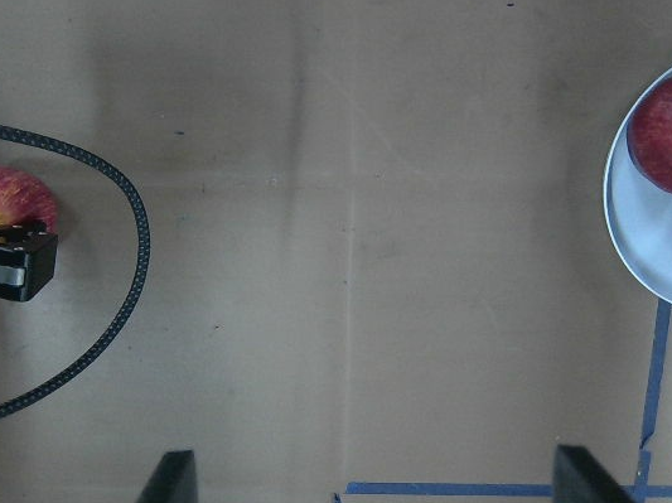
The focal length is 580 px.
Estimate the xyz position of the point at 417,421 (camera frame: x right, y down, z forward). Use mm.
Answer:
(62, 130, 445)

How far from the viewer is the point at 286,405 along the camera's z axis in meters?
0.442

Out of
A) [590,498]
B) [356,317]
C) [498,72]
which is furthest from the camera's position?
[356,317]

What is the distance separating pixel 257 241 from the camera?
0.419 meters

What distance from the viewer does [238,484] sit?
0.453m

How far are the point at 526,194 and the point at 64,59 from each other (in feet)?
1.094

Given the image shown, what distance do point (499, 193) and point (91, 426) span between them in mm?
351

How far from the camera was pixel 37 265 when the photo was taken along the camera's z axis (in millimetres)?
315

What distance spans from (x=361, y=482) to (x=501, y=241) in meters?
0.214

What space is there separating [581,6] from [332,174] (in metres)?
0.202

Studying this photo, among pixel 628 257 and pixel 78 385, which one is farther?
pixel 78 385

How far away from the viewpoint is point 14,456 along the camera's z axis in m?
0.448

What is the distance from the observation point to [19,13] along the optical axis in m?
0.390

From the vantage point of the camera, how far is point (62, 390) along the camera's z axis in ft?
1.438

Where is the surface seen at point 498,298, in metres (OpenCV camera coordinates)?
(0.119, 0.034, 0.428)

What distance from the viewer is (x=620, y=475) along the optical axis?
455 millimetres

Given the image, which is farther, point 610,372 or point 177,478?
point 610,372

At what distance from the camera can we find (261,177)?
16.18 inches

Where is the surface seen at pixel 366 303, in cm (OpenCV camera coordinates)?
(2.2, 3.8, 42.8)

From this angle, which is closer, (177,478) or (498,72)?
(177,478)

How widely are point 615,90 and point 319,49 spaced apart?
0.206 meters

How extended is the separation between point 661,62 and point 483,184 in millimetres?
145

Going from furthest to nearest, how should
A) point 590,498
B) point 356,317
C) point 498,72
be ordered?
point 356,317, point 498,72, point 590,498
